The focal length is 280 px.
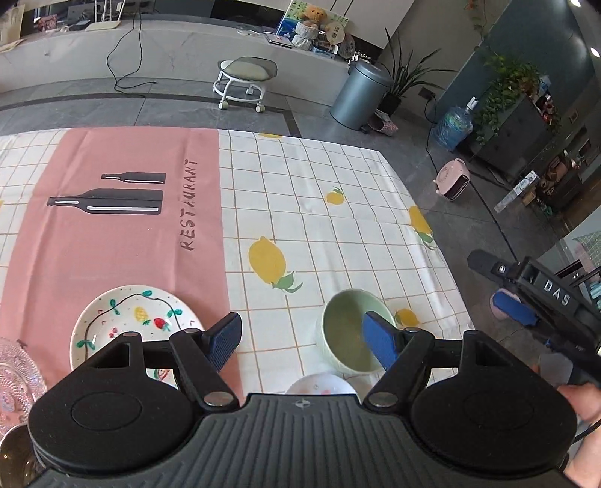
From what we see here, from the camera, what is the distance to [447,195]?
149.4cm

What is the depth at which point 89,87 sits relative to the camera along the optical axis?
0.951m

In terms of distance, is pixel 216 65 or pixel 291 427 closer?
pixel 291 427

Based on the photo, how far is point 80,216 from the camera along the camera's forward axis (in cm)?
26.7

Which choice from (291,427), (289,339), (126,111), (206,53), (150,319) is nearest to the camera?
(291,427)

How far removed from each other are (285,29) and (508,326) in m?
2.105

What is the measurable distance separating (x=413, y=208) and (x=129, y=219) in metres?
0.514

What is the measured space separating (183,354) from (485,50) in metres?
2.626

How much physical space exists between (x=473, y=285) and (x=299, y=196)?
3.822ft

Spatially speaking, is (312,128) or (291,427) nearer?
(291,427)

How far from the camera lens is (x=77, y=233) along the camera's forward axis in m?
0.256

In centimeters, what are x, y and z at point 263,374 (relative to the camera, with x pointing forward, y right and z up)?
(26.6, -3.9, -12.7)

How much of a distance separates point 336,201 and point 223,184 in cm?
18.6

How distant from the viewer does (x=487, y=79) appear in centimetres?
170.2

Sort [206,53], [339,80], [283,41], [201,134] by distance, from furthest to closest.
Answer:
[339,80], [283,41], [206,53], [201,134]

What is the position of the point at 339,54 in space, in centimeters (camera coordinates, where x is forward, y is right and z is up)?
(142.0, 23.8, 121.9)

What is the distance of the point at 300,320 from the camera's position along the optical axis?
317 millimetres

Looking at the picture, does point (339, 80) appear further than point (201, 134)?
Yes

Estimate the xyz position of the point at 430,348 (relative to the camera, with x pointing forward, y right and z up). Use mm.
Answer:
(84, 44, -33)

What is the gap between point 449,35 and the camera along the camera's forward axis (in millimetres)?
1405

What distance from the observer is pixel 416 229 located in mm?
508

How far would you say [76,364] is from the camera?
180 mm

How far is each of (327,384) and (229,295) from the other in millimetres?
145
